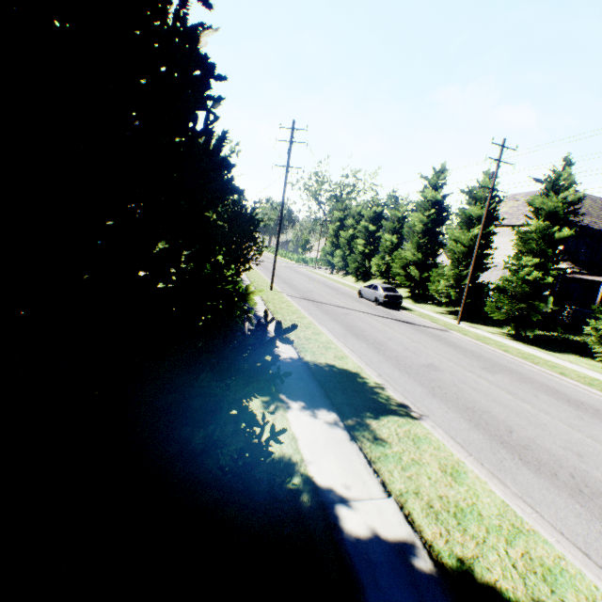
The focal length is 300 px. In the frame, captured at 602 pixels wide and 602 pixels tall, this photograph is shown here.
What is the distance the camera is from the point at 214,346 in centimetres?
331

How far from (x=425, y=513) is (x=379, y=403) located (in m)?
3.22

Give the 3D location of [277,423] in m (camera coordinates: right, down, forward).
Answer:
(-0.49, 2.51, 6.16)

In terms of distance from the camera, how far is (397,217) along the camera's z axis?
32.9 m

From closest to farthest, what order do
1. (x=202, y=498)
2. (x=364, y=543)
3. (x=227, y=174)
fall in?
(x=202, y=498), (x=364, y=543), (x=227, y=174)

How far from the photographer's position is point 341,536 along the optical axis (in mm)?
3859

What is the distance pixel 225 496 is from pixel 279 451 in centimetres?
323

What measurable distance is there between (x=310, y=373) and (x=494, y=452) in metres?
4.62

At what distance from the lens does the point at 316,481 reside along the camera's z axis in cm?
472

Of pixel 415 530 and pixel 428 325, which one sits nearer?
pixel 415 530

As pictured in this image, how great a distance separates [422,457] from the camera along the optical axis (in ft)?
18.7

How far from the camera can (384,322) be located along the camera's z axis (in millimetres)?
18109

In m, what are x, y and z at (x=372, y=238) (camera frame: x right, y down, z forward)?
(9.13, -8.04, 38.69)

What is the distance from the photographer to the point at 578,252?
23766 mm

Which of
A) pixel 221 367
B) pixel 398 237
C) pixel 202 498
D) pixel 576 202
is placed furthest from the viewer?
pixel 398 237

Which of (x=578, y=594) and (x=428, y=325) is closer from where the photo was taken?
(x=578, y=594)

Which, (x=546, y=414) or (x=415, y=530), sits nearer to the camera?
(x=415, y=530)

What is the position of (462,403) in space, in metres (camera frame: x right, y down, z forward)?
(4.56, 2.91, 8.52)

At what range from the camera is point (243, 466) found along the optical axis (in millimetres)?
3430

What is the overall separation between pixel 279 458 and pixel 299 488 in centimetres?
76

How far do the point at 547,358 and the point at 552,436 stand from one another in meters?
9.57

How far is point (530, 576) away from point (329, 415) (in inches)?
149

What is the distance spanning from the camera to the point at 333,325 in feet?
50.2
